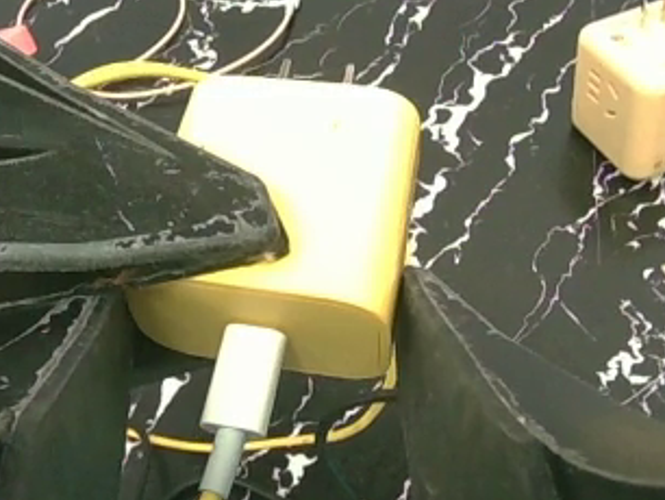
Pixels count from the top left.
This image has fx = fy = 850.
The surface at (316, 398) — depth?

35.7 centimeters

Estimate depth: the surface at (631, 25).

39.0 centimeters

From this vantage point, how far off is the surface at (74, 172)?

12.4 centimeters

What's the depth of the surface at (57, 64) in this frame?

51.3 centimeters

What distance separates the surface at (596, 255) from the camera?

38.8 centimeters

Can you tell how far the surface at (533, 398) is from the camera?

9.0 centimeters

